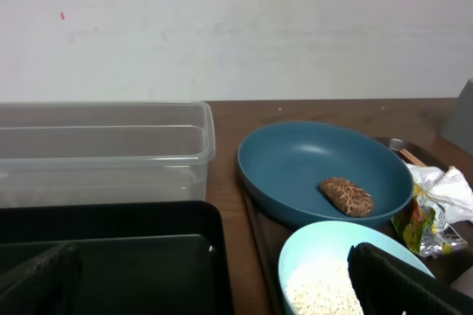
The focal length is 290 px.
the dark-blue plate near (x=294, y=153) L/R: right
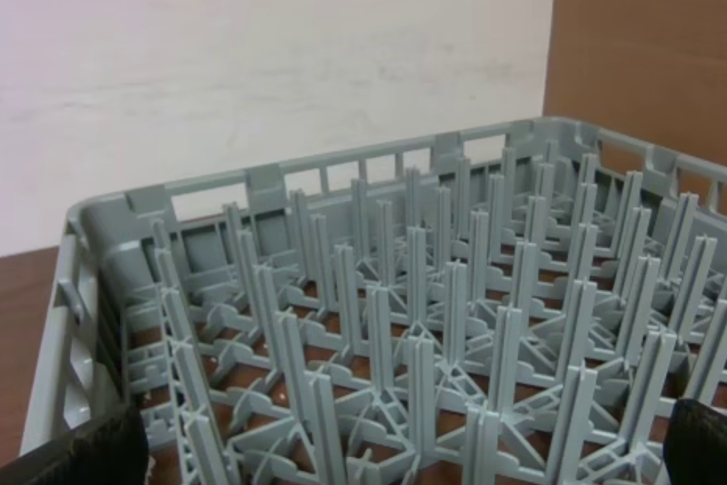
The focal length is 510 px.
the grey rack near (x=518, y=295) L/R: right
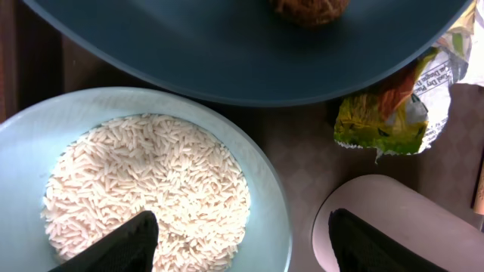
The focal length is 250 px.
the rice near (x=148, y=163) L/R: left
